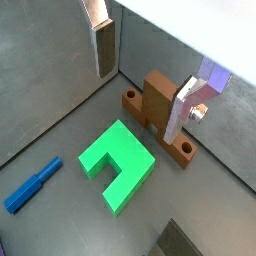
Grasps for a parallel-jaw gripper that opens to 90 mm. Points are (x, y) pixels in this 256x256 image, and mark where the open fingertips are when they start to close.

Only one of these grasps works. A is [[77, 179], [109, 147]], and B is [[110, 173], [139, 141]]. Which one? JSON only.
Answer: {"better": "B", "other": "finger_hits_object"}

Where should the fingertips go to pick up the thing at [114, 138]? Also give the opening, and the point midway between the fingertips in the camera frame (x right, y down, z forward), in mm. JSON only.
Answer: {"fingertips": [[90, 143], [111, 175]], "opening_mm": 70, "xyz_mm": [-49, 43, 309]}

